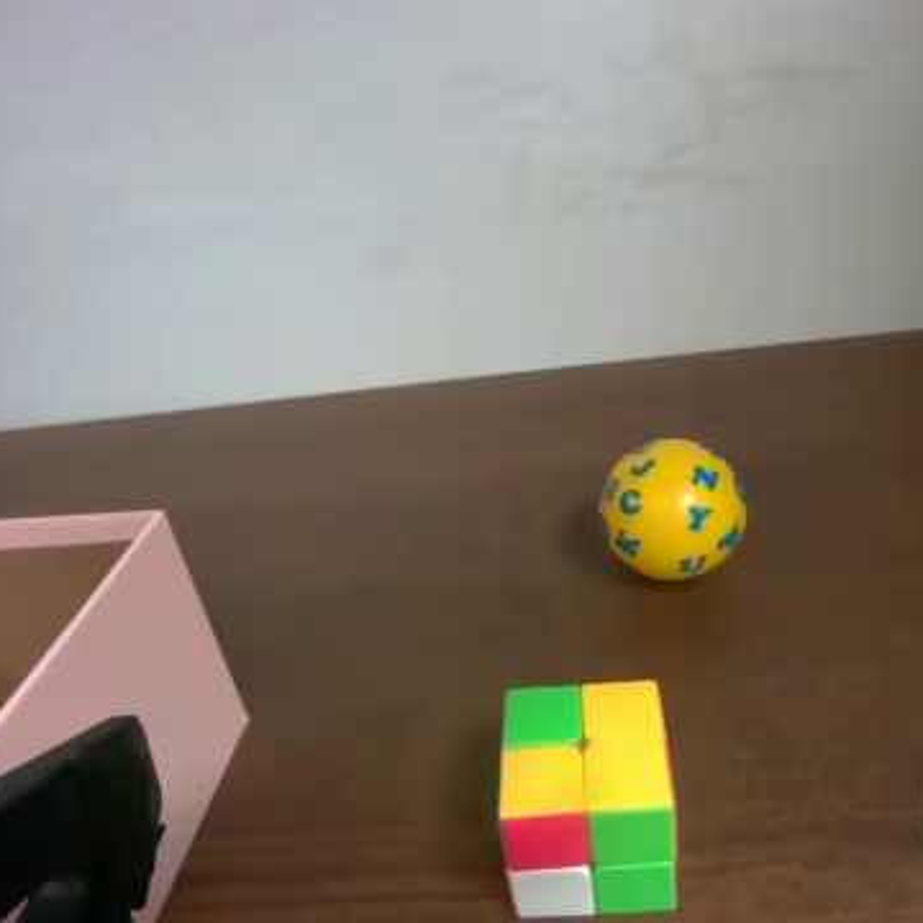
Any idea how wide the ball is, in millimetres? 63 millimeters
